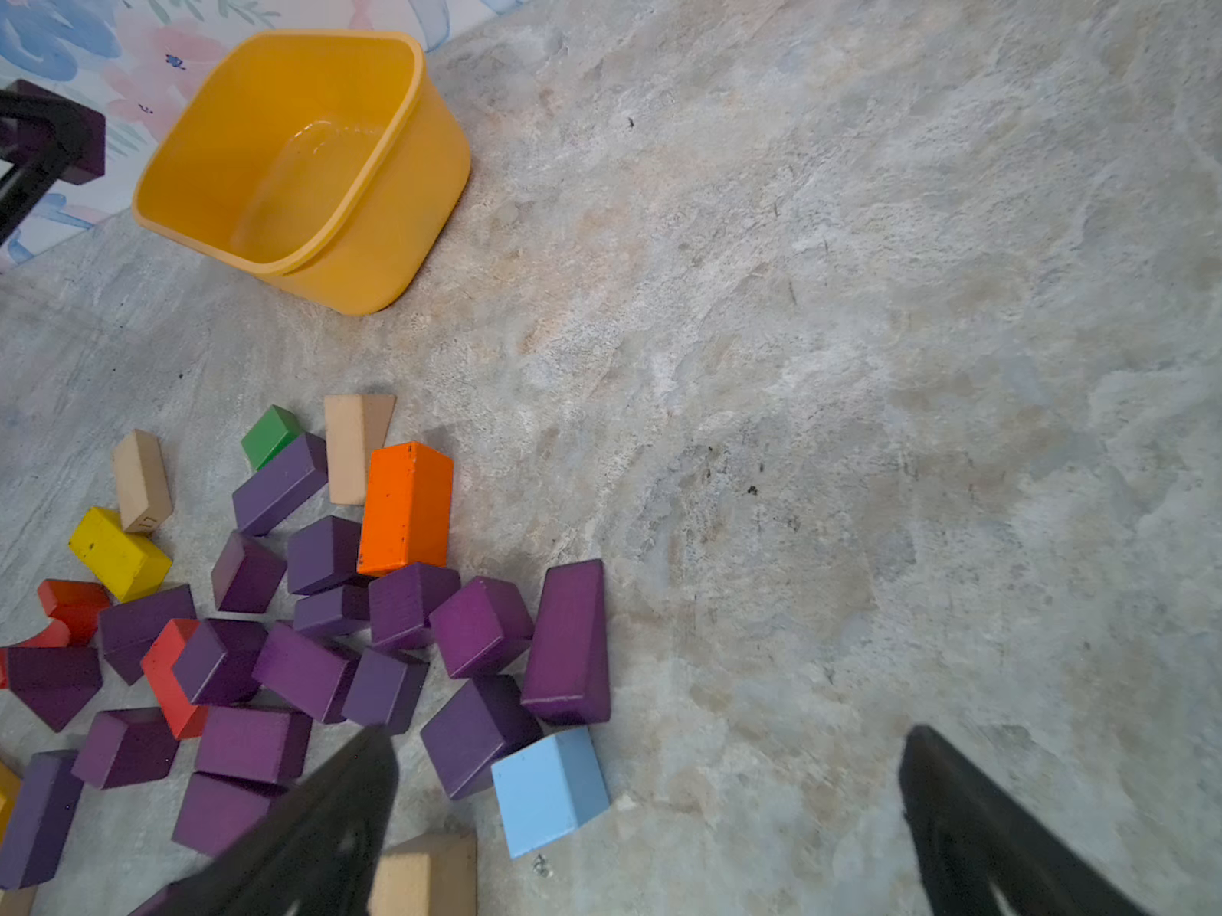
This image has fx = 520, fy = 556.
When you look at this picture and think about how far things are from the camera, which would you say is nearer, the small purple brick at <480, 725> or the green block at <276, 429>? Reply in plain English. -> The small purple brick, by the look of it.
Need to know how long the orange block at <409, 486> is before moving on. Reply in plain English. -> That's around 2.5 in.
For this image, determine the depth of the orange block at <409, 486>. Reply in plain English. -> Roughly 11.1 in.
